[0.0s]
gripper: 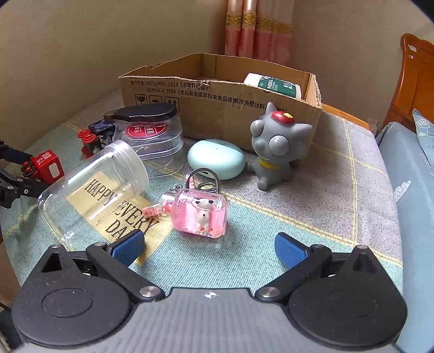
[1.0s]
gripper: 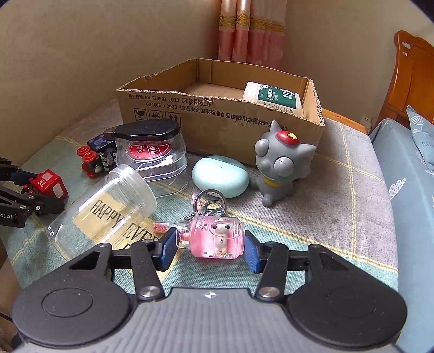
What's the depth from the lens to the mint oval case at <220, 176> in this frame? 198 millimeters
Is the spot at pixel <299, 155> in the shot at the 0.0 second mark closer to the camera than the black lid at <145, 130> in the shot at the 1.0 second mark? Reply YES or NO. YES
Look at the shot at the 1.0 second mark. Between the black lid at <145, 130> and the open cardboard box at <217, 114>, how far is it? 77 millimeters
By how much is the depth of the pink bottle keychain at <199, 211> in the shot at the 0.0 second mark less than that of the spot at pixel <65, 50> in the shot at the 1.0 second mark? 106 millimeters
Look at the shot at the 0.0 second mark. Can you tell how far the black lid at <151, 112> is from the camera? 197 millimeters
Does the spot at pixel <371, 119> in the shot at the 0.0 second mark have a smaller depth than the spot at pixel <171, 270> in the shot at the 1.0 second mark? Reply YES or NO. NO
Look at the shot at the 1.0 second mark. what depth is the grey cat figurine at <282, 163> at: 162 millimeters
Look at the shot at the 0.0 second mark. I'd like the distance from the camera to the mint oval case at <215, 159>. 193 millimeters
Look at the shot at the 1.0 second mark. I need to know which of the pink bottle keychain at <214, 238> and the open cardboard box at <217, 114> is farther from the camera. The open cardboard box
